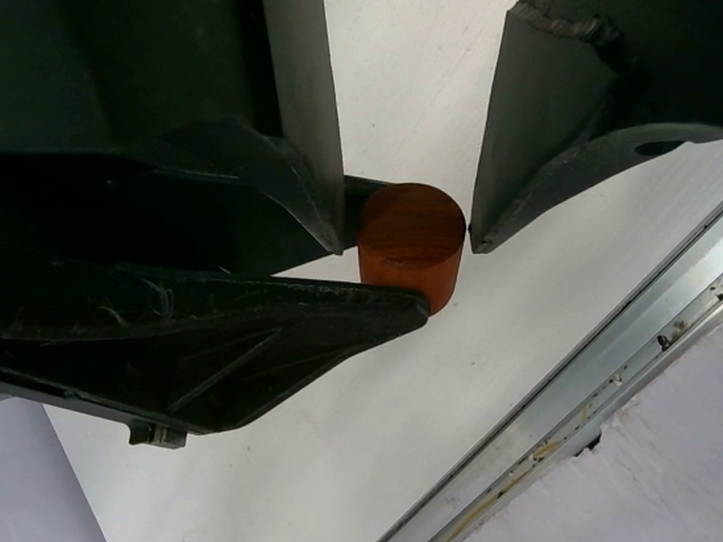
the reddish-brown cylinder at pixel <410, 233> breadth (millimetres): 28
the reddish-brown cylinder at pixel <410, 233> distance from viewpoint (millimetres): 135
